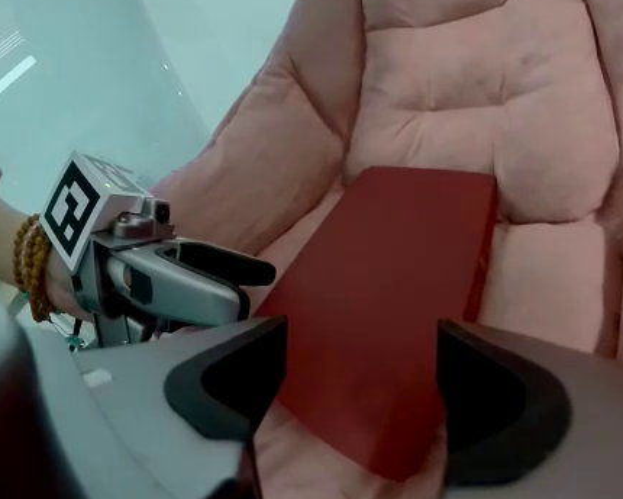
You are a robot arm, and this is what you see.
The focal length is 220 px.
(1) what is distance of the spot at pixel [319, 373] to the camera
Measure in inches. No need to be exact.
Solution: 6 in
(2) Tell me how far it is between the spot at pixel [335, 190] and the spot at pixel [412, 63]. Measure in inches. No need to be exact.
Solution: 9 in
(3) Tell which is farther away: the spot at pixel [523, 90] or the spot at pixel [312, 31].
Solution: the spot at pixel [312, 31]
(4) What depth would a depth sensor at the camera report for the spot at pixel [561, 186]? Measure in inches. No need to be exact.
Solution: 4 in
